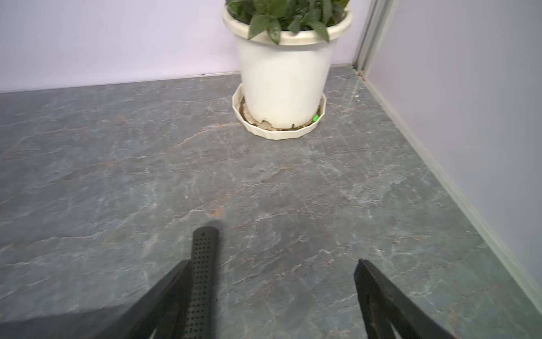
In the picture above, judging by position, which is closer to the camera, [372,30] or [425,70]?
[425,70]

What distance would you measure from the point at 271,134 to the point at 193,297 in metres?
0.212

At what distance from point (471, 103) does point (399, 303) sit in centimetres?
32.3

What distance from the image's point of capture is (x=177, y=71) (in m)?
0.442

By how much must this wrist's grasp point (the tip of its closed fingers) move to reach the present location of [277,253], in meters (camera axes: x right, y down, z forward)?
(0.005, 0.041, 0.116)

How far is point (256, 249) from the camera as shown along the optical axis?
214 mm

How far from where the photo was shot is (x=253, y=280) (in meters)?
0.196

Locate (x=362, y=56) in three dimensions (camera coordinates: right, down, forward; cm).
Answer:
(21.9, -24.7, 46.5)

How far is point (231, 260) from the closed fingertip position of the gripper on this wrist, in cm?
12.9

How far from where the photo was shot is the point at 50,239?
0.706ft

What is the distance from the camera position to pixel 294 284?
0.639 feet

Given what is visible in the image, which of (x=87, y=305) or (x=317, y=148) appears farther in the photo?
(x=317, y=148)

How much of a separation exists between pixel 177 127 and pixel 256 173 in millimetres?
165

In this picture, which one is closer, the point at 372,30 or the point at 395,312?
the point at 395,312

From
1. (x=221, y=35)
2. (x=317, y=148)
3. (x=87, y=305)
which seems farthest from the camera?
(x=221, y=35)

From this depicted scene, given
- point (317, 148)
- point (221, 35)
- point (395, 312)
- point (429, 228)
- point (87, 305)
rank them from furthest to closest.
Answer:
1. point (221, 35)
2. point (317, 148)
3. point (429, 228)
4. point (87, 305)
5. point (395, 312)

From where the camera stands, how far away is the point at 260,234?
0.732 ft

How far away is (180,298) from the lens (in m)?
0.084

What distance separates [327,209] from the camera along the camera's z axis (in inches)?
9.56

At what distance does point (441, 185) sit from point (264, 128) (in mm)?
271

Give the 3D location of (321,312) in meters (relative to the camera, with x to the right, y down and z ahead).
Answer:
(0.047, 0.131, 0.182)

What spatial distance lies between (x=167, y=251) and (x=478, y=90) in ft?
1.418

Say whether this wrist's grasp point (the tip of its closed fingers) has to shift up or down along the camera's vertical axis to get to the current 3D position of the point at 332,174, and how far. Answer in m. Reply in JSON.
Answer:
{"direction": "up", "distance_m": 0.038}

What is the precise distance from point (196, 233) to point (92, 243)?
4.74 inches

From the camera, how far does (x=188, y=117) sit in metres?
0.341

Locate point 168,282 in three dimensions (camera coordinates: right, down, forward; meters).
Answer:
(-0.041, 0.044, 0.075)

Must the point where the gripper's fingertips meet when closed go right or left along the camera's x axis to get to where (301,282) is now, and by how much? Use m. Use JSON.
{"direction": "right", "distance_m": 0.029}
